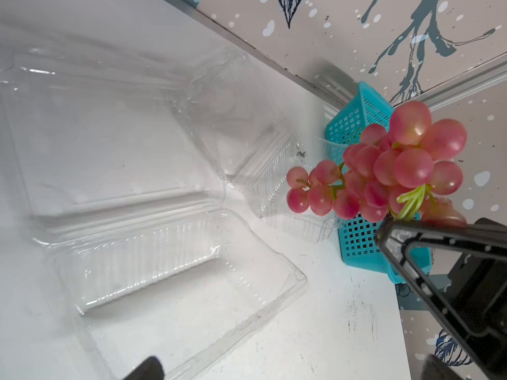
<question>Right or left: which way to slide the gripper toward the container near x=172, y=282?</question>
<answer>left</answer>
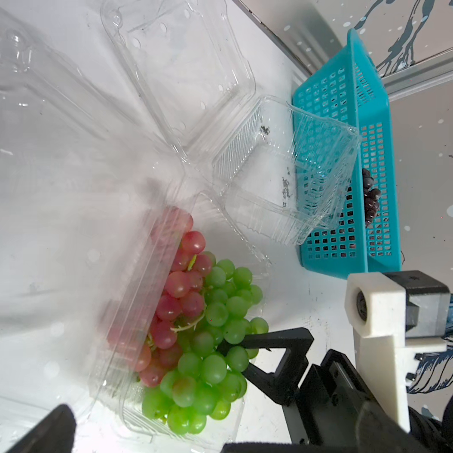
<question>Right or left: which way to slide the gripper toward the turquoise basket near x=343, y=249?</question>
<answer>right</answer>
